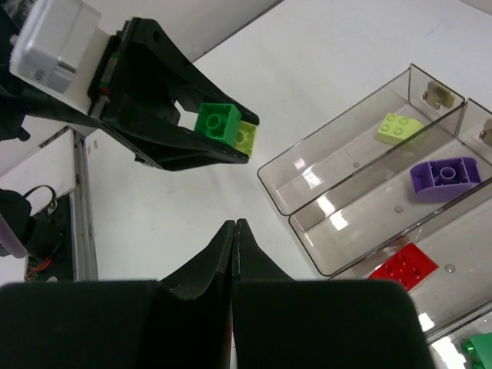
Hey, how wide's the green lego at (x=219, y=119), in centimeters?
~3.6 cm
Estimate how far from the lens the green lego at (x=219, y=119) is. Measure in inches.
~9.9 in
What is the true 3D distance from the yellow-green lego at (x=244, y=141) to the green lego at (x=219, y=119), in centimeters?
~3.2 cm
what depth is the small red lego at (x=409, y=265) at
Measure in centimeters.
~28.2 cm
